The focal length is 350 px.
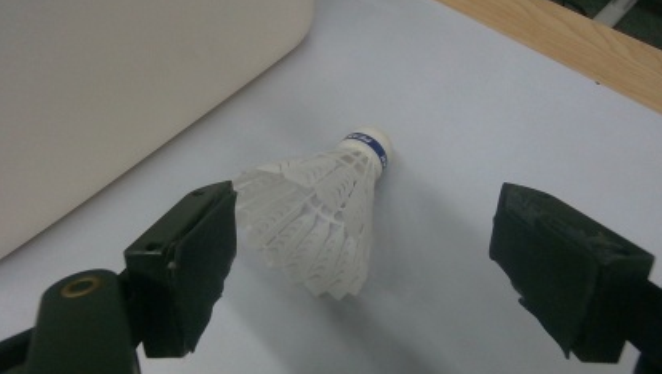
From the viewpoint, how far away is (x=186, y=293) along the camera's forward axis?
67 mm

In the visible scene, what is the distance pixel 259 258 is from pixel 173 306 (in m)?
0.10

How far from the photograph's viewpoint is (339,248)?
0.15 meters

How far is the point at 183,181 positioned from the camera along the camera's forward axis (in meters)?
0.18

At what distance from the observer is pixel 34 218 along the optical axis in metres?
0.15

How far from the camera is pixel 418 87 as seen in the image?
0.21m

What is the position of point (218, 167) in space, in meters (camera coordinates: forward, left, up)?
(0.183, 0.060, 0.011)

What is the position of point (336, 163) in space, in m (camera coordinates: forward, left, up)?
(0.148, -0.002, 0.010)

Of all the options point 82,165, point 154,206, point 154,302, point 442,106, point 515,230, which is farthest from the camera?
point 442,106

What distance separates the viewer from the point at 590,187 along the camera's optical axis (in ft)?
0.60

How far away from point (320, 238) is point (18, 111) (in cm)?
11.8

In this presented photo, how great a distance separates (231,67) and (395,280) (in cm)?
13.4

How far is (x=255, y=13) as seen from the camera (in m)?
0.17

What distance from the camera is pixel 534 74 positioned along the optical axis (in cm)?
22.2

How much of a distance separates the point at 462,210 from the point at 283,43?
0.14 metres

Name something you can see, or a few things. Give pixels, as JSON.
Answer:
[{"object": "white shuttlecock", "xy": [319, 216]}]

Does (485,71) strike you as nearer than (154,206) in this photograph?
No

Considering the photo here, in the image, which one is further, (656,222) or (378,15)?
(378,15)
